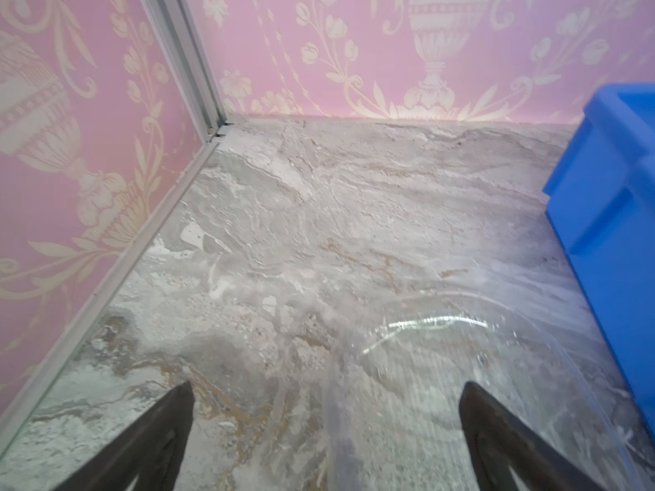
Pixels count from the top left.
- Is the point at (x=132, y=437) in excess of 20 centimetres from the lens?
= Nope.
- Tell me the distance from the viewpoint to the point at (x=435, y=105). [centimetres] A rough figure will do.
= 37
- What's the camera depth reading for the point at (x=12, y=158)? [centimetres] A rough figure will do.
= 21
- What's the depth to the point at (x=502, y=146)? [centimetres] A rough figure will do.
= 31
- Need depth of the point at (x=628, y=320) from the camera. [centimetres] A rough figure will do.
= 16
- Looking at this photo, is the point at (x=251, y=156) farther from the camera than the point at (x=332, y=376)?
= Yep.
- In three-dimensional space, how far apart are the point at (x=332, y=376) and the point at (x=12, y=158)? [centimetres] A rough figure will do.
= 29
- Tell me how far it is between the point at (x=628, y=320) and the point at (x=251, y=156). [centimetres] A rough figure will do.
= 35
